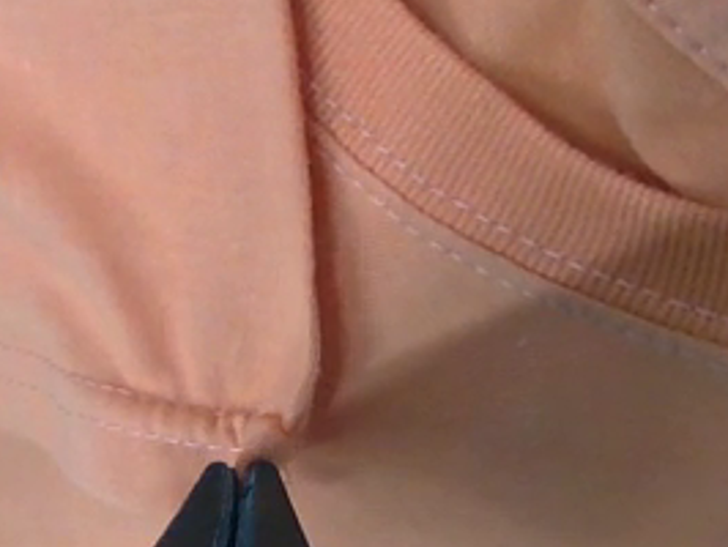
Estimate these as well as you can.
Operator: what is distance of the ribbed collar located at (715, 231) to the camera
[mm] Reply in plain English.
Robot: Looking through the camera, the ribbed collar located at (715, 231) is about 115 mm away.
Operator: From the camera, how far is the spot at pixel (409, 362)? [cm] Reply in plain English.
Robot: From where the picture was taken, the spot at pixel (409, 362) is about 15 cm away.
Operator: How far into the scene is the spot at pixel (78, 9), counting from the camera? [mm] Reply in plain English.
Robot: The range from the camera to the spot at pixel (78, 9) is 148 mm.
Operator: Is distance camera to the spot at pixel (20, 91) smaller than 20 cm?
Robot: yes
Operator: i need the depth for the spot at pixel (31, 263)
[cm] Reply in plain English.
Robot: The depth of the spot at pixel (31, 263) is 17 cm.
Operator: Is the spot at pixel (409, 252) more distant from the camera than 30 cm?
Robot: no
